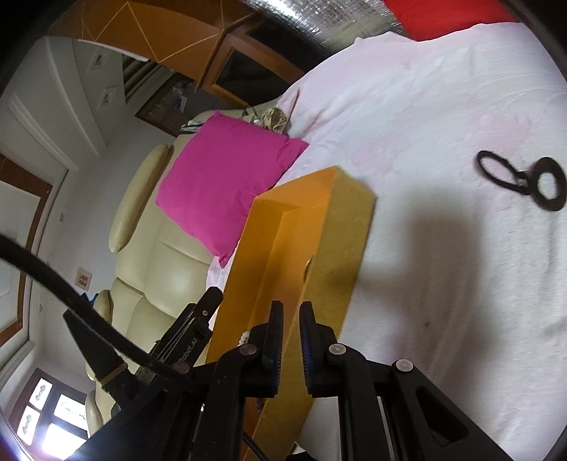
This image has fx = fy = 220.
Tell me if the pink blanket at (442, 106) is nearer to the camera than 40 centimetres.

yes

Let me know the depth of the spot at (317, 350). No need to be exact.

About 8 centimetres from the camera.

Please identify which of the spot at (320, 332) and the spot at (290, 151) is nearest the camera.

The spot at (320, 332), I think.

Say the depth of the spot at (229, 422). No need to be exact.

4 centimetres or so.

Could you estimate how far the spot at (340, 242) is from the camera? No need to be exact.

The camera is 20 centimetres from the spot at (340, 242).

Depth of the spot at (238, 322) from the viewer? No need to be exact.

35 centimetres from the camera.

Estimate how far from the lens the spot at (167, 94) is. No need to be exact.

Around 330 centimetres.

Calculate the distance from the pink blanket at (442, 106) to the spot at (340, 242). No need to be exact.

Approximately 23 centimetres.

